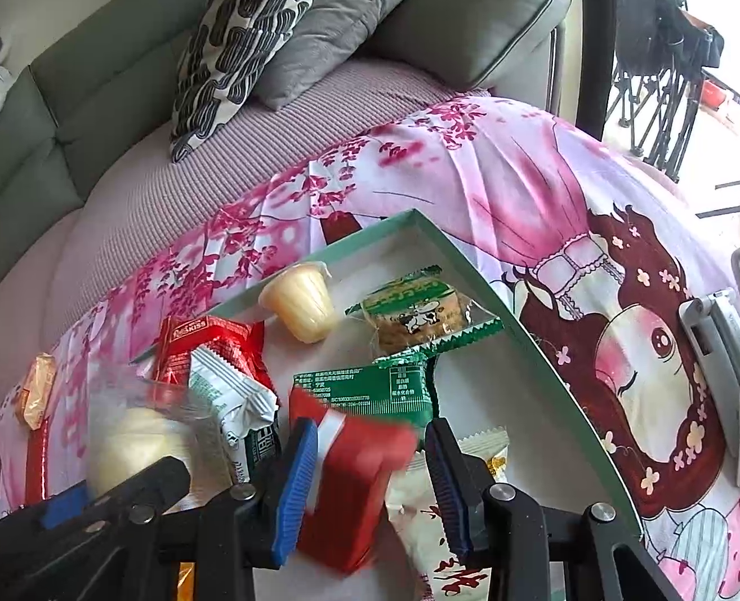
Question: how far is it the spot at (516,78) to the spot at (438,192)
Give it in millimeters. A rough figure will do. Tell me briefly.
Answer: About 341 millimetres, straight-line.

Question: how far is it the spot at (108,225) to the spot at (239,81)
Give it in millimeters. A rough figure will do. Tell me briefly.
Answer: About 282 millimetres, straight-line.

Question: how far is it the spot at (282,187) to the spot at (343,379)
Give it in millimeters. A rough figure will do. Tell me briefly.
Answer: About 235 millimetres, straight-line.

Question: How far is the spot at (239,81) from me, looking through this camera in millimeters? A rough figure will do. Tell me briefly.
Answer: The depth is 388 millimetres.

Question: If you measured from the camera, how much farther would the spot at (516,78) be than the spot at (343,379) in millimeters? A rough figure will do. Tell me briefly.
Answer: I'd say 252 millimetres.

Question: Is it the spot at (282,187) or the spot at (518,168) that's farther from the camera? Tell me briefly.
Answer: My answer is the spot at (282,187).

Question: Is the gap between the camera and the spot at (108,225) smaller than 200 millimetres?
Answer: no

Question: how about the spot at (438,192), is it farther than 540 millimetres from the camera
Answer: no

